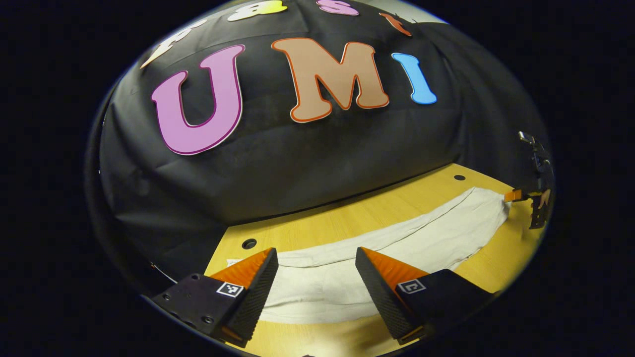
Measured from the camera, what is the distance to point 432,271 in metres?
0.195

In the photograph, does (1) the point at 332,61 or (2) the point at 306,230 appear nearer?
(1) the point at 332,61

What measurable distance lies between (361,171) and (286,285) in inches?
17.11

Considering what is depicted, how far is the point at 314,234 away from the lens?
0.445m

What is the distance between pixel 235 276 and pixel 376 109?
52.6cm

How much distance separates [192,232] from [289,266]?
446mm

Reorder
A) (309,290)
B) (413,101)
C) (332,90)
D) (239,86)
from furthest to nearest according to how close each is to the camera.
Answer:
(413,101) → (332,90) → (239,86) → (309,290)

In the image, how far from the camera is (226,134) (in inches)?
13.07

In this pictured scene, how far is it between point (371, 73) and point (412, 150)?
34.8cm

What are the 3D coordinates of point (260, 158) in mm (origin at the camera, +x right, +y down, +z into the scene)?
(-152, -68, 400)

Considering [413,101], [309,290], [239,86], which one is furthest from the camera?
[413,101]

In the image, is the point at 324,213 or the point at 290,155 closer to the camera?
the point at 290,155

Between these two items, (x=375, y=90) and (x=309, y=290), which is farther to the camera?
(x=375, y=90)

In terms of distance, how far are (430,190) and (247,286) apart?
2.103 feet

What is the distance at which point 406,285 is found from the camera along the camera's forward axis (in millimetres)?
63

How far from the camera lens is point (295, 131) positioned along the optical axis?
391 mm

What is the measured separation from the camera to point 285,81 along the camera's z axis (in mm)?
313

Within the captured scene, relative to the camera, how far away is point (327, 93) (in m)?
0.360

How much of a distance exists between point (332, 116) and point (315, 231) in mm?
379

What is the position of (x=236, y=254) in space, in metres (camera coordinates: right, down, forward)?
(-0.252, 0.259, 0.402)

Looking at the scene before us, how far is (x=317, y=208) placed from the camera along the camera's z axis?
1.969 feet

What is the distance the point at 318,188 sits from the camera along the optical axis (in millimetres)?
504

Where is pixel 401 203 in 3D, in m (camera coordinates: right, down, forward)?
(0.285, 0.086, 0.485)
